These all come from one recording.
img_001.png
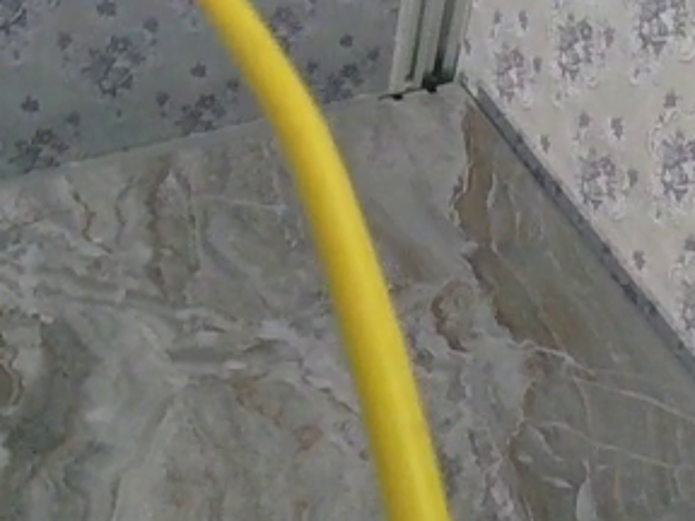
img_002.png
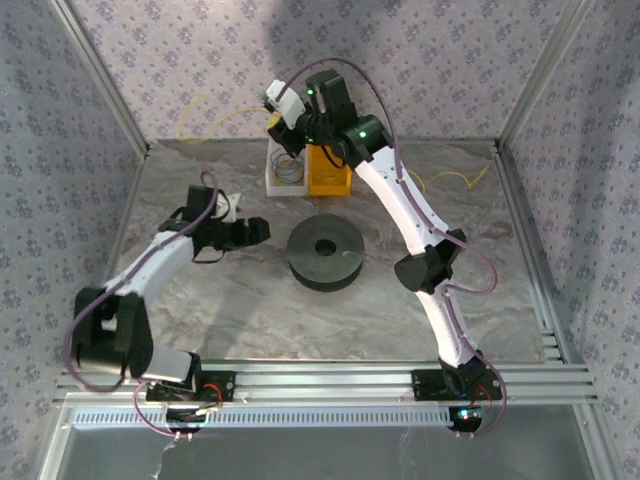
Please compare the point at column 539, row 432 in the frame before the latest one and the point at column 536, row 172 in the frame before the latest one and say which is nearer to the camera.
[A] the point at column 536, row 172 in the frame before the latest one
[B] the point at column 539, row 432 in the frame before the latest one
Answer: B
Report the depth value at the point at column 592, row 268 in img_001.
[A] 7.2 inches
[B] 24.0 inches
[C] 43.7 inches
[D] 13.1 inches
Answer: B
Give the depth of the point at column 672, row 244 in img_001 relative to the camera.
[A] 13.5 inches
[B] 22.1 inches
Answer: B
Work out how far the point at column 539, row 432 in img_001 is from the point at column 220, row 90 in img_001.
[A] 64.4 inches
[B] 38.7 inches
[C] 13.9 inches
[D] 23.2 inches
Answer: C
